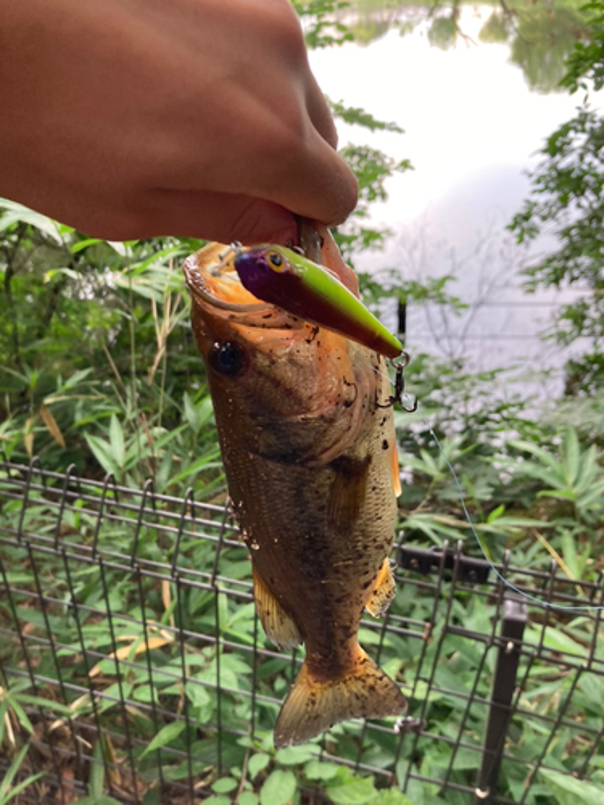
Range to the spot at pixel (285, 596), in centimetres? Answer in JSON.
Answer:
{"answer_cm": 38.1}
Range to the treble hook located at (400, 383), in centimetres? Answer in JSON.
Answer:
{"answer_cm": 29.8}
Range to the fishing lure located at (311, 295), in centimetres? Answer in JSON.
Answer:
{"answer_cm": 22.6}
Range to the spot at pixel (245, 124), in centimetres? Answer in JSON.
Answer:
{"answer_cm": 24.6}
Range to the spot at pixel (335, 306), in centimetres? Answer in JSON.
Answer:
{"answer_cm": 23.0}
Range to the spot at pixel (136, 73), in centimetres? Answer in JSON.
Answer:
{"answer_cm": 23.3}
